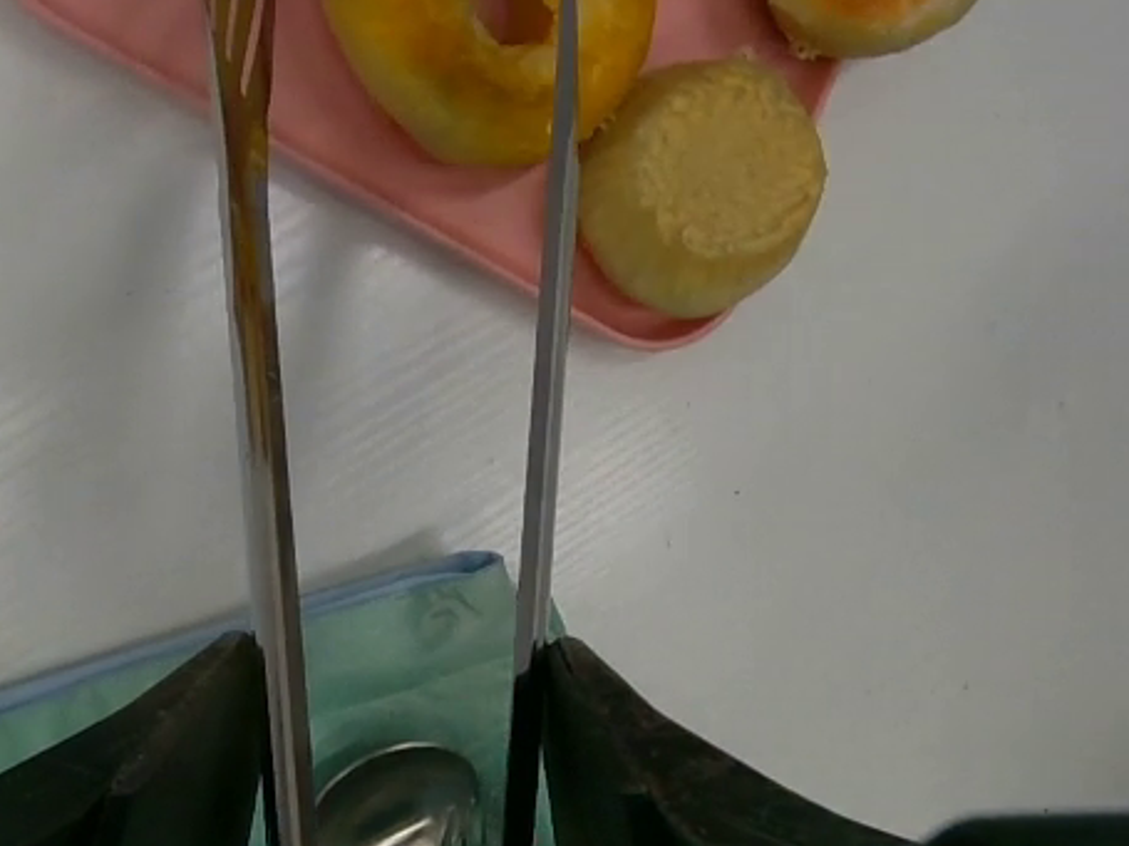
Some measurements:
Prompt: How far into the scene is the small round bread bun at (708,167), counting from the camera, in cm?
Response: 23.8 cm.

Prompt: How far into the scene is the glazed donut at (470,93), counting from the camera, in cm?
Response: 22.1 cm.

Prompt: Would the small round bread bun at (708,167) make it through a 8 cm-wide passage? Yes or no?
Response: Yes.

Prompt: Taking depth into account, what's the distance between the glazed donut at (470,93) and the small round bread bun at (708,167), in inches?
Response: 2.5 in.

